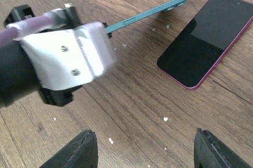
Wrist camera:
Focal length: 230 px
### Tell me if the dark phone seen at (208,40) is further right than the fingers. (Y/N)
Y

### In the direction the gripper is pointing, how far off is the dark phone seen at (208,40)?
Close to 217 mm.

